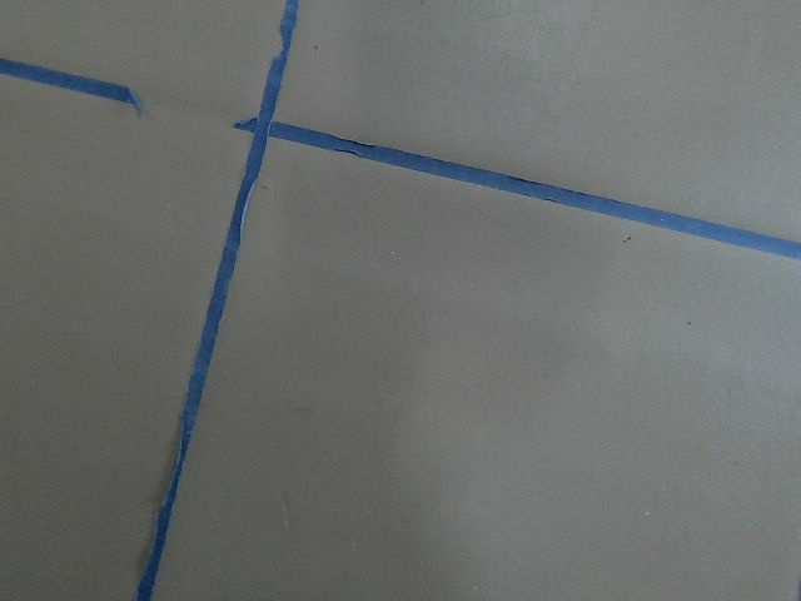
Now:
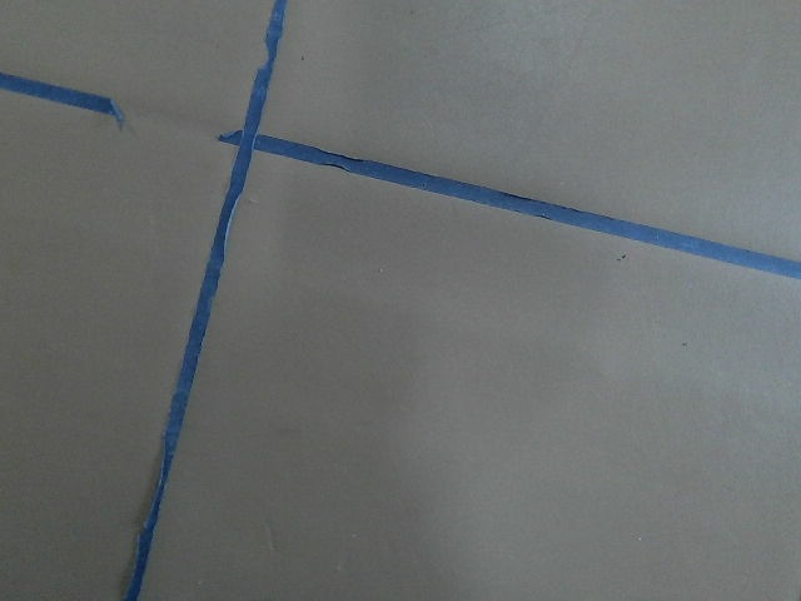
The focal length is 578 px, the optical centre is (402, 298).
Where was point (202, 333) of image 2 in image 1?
[218, 315]
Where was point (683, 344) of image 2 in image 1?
[688, 323]
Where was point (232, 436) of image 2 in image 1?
[248, 415]
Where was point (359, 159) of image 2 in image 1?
[371, 145]
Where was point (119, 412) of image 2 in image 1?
[138, 393]
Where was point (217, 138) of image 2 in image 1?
[233, 125]
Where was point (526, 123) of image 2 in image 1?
[533, 109]
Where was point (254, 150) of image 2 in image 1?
[269, 137]
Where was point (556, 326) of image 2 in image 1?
[564, 306]
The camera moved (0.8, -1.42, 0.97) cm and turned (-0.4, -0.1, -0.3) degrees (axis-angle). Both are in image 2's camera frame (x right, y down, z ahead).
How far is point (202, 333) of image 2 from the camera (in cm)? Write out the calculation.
In image 1: (218, 315)
Lens distortion: small
With the camera's turn undone = (218, 315) rotated by (0.4, 0.1, 0.3) degrees = (219, 310)
Parallax in y = 310 − 333 = -23 px
Pixels from centre = 310 − 298 = 12 px
Depth = (focal length × move down − pixels from centre × move ahead) / parallax = (578 × (-1.42) − 12 × 0.97) / (-23) = (-820.76 − 11.64) / (-23) = -832.4 / (-23) = 36.2 cm
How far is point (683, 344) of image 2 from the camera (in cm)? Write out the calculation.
In image 1: (688, 323)
Lens distortion: small
With the camera's turn undone = (688, 323) rotated by (0.4, 0.1, 0.3) degrees = (689, 320)
Parallax in y = 320 − 344 = -24 px
Pixels from centre = 320 − 298 = 22 px
Depth = (focal length × move down − pixels from centre × move ahead) / parallax = (578 × (-1.42) − 22 × 0.97) / (-24) = (-820.76 − 21.34) / (-24) = -842.1 / (-24) = 35.1 cm
